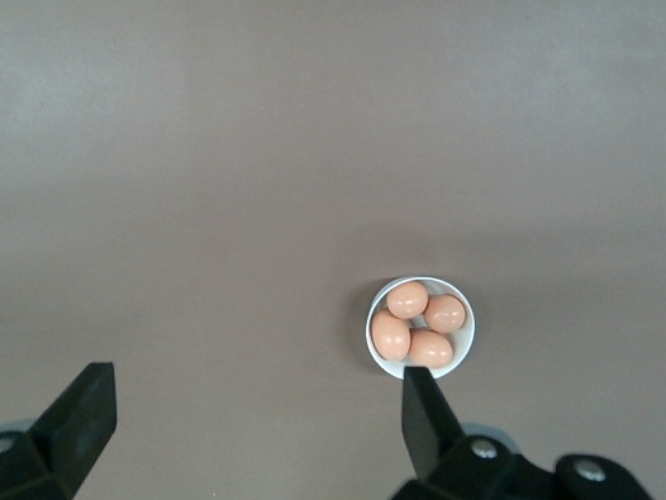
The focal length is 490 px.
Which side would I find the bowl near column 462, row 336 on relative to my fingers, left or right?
right

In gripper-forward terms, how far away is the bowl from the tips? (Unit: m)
0.35 metres

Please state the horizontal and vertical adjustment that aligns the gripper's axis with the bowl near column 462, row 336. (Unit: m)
right: 0.20 metres, down: 0.13 metres

